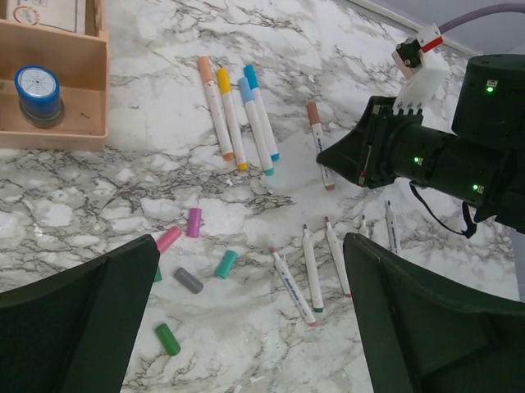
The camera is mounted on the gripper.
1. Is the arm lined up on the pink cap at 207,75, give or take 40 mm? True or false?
False.
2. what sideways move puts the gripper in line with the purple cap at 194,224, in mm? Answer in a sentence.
The side-to-side move that centers the gripper on the purple cap at 194,224 is 67 mm to the left.
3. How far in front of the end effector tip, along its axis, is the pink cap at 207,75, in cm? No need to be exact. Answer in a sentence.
Along the gripper's pointing direction, the pink cap at 207,75 lies ahead of the fingertips by 26 cm.
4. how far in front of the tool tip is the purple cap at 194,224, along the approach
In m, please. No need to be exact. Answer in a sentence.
The remaining forward travel before the fingers are even with the purple cap at 194,224 is 0.12 m.
